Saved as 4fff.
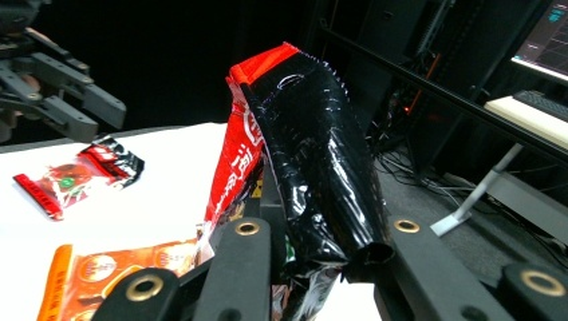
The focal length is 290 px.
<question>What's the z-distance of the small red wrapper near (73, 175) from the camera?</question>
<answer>The camera is 43.4 centimeters from the small red wrapper near (73, 175).</answer>
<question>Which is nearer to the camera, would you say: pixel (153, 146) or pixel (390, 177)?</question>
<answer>Pixel (153, 146) is the nearer one.</answer>
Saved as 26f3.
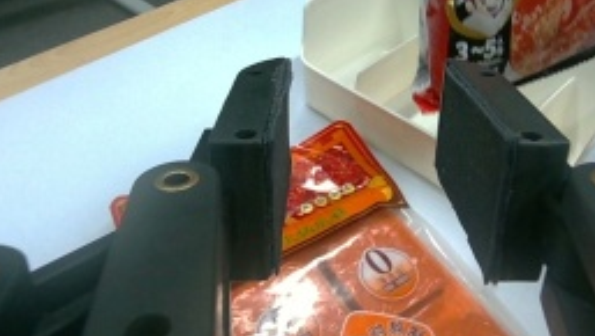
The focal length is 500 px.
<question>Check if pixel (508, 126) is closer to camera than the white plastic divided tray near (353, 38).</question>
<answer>yes</answer>
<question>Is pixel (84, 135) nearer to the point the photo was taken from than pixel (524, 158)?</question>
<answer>no</answer>
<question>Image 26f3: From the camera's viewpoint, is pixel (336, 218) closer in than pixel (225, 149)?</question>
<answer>no</answer>
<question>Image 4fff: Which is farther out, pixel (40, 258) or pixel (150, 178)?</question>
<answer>It would be pixel (150, 178).</answer>
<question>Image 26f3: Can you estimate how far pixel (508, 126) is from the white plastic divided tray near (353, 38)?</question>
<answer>I'd say 38.8 centimeters.</answer>
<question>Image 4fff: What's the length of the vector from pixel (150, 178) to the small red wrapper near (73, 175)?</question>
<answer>I get 10.9 centimeters.</answer>
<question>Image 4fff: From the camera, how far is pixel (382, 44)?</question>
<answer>Roughly 144.6 centimeters from the viewpoint.</answer>
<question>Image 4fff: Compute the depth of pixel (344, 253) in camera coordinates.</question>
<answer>Looks like 6.6 centimeters.</answer>
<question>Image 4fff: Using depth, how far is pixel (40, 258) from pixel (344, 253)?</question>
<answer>They're about 43.3 centimeters apart.</answer>
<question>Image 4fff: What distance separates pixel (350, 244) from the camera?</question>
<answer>The depth is 6.6 centimeters.</answer>
